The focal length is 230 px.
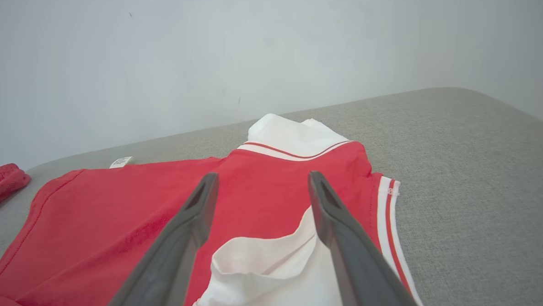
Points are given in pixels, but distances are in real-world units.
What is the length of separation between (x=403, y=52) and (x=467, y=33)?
0.464 feet

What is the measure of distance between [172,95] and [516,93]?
886 millimetres

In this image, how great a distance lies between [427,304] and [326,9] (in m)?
0.547

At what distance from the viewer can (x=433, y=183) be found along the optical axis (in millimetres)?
212

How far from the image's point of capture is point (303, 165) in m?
0.259

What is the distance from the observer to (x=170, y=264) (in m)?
0.063

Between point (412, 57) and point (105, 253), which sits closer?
point (105, 253)

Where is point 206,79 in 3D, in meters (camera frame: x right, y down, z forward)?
(-0.166, -0.185, 0.582)

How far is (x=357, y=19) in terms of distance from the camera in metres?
0.505

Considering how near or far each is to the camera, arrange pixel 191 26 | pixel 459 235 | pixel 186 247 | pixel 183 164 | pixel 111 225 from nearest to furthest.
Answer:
pixel 186 247, pixel 459 235, pixel 111 225, pixel 183 164, pixel 191 26

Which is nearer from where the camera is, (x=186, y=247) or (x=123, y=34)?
(x=186, y=247)

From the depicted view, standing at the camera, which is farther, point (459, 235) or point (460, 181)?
point (460, 181)

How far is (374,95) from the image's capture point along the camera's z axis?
577mm

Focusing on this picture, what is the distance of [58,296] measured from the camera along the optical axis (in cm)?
17.6

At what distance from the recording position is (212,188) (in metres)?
0.099

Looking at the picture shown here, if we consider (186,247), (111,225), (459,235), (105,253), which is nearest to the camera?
(186,247)

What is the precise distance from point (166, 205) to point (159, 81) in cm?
45.6

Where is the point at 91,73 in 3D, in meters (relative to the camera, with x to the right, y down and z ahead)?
(-0.473, -0.208, 0.589)

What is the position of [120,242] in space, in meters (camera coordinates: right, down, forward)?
(-0.151, 0.088, 0.212)

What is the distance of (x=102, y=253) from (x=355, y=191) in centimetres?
25.0

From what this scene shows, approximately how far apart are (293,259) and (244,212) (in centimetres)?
8.0

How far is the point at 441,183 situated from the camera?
0.211 meters

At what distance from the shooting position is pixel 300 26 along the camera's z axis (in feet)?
1.700
